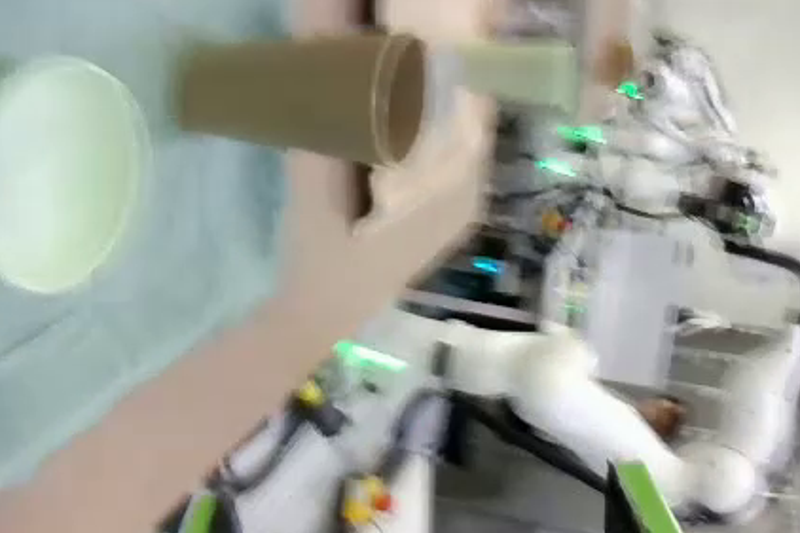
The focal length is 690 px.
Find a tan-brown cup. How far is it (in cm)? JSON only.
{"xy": [342, 95], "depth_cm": 38.2}
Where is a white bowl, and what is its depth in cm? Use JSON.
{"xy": [52, 150], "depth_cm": 33.3}
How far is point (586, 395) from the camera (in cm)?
103.3
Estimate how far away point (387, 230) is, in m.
0.85
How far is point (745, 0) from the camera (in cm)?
431.6
